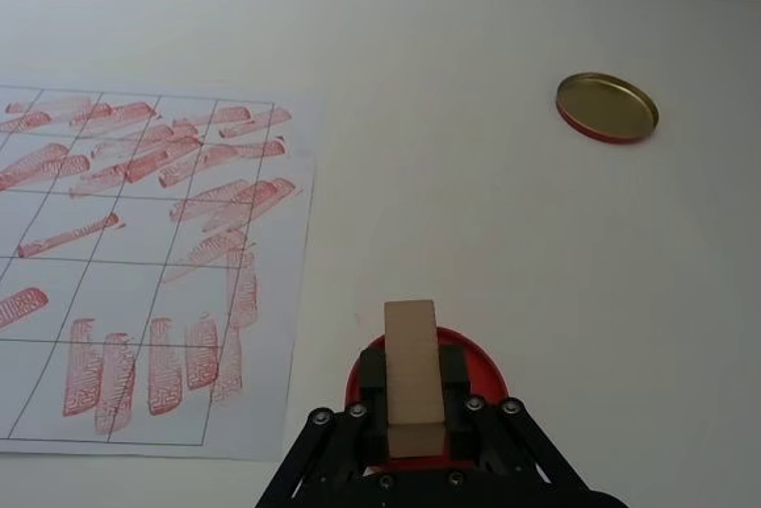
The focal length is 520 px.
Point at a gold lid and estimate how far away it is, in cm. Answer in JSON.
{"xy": [609, 107], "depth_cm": 33.4}
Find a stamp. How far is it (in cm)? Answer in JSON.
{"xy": [413, 374], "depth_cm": 16.0}
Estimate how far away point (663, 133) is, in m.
0.329
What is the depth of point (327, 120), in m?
0.302
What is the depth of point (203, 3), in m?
0.361
